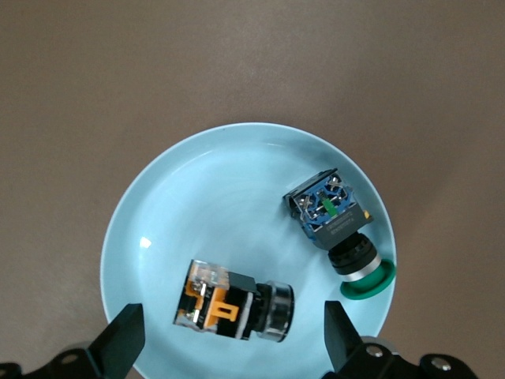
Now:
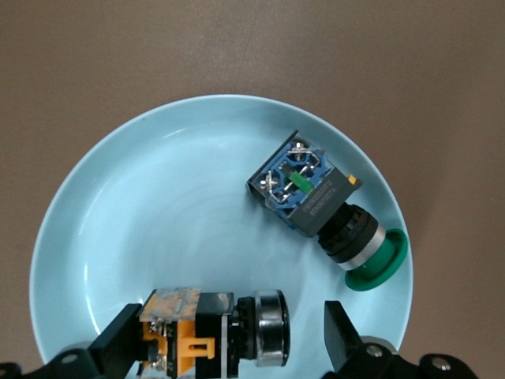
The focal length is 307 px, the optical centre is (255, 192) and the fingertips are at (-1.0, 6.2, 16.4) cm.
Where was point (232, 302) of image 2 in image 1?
[254, 284]
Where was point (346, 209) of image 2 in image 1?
[356, 236]
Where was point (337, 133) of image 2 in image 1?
[362, 176]
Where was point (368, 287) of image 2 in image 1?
[357, 297]
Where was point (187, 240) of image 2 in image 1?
[225, 228]
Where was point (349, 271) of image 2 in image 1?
[345, 282]
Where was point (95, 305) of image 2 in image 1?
[144, 261]
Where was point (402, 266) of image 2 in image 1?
[386, 288]
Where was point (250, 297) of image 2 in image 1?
[267, 284]
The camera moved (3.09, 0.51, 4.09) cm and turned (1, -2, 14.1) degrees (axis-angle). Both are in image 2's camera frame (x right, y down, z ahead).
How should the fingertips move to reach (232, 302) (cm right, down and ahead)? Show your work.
In image 1: (254, 284)
Lens distortion: small
Corrected for the turn = (254, 284) rotated by (-1, 2, -14.1) degrees = (288, 286)
Shift in x = 288 - 232 = 56 px
Pixels from centre = 288 - 255 = 33 px
Depth = (focal length · move right - pixels from centre · move ahead) / shift = (307 · 3.09 - 33 · 4.09) / 56 = (948.63 - 134.97) / 56 = 813.66 / 56 = 14.5 cm
Right of the camera = (x - centre x) · depth / focal length = (232 - 255) · 14.5 / 307 = -1.1 cm
Down from the camera = (y - centre y) · depth / focal length = (302 - 192) · 14.5 / 307 = 5.2 cm
From the fingertips = (right, down, depth) - fingertips = (-1.1, 5.2, 14.5) - (-1.0, 6.2, 16.4) = (-0.1, -1.0, -1.9) cm
Between the fingers? maybe
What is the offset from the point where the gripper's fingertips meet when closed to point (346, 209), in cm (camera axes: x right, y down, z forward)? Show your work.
In image 1: (356, 236)
Lens distortion: small
Corrected for the turn = (356, 236) rotated by (-1, 2, -14.1) degrees = (377, 214)
Shift in x = 377 - 346 = 31 px
Pixels from centre = 377 - 255 = 122 px
Depth = (focal length · move right - pixels from centre · move ahead) / shift = (307 · 3.09 - 122 · 4.09) / 31 = (948.63 - 498.98) / 31 = 449.65 / 31 = 14.5 cm
Right of the camera = (x - centre x) · depth / focal length = (346 - 255) · 14.5 / 307 = 4.3 cm
Down from the camera = (y - centre y) · depth / focal length = (209 - 192) · 14.5 / 307 = 0.8 cm
From the fingertips = (right, down, depth) - fingertips = (4.3, 0.8, 14.5) - (-1.0, 6.2, 16.4) = (5.3, -5.4, -1.9) cm
Between the fingers? no
